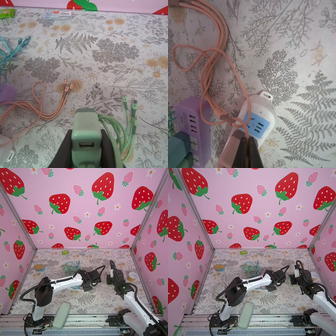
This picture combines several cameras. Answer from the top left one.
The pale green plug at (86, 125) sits 1.6 cm from the gripper's fingertips.
